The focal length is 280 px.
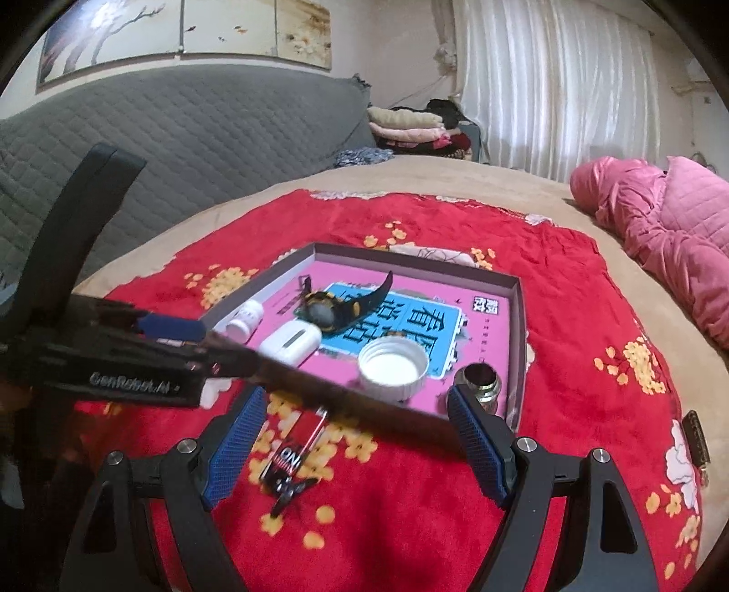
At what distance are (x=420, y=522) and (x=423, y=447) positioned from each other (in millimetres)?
57

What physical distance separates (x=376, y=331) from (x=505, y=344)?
0.135 metres

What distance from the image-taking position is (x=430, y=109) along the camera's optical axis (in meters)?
2.091

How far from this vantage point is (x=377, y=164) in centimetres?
133.8

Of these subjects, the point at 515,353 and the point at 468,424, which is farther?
the point at 515,353

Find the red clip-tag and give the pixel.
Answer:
(292,460)

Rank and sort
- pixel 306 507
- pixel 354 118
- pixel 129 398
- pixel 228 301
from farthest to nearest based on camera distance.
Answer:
pixel 354 118, pixel 228 301, pixel 306 507, pixel 129 398

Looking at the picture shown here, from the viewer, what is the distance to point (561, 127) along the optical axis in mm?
1620

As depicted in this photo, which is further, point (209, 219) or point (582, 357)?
point (209, 219)

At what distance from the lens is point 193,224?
645 millimetres

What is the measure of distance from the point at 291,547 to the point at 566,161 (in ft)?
9.928

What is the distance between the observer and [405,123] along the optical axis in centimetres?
156.7

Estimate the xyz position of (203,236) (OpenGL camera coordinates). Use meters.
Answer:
(-0.359, 0.176, -0.559)

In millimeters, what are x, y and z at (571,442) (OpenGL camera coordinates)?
(174, -107, -164)

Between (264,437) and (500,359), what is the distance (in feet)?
0.723

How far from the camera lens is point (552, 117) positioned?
63.19 inches

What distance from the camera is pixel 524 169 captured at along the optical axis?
210.9 centimetres

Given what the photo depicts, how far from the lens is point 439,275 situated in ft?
1.168
